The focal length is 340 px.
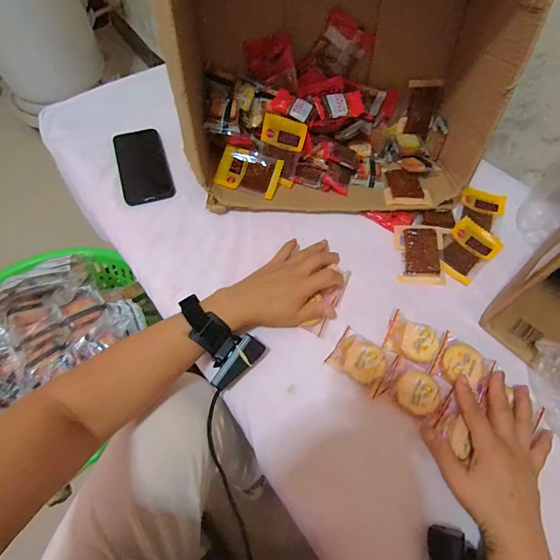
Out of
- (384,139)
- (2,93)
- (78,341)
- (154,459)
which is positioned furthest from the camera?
(2,93)

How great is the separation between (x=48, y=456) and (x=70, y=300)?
28.3 cm

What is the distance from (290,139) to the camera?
1.697 ft

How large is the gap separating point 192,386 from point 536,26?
0.56 m

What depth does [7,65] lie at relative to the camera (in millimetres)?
1248

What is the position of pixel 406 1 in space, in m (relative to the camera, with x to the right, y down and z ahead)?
(0.176, -0.388, 0.475)

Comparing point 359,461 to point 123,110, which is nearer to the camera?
point 359,461

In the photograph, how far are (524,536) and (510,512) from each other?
0.02 meters

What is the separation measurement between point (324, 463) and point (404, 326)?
0.617 ft

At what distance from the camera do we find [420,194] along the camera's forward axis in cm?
51.9

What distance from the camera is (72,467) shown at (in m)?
0.30

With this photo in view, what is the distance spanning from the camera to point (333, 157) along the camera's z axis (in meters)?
0.54

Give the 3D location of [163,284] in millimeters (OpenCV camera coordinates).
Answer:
(-161, 6, 473)

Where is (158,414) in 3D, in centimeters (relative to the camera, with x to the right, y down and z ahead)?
(-13.7, 15.2, 38.4)

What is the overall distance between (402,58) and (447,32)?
0.07 meters

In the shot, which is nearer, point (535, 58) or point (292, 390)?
point (292, 390)

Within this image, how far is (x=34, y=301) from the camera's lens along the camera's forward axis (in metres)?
0.50

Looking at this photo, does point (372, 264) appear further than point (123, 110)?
No

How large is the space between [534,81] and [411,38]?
0.20 metres

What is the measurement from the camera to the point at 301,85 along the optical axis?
1.753 ft

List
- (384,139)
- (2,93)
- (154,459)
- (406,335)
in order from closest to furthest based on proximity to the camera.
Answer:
(154,459) < (406,335) < (384,139) < (2,93)

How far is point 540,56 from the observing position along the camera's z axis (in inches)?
19.21

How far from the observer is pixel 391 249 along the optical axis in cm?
50.2
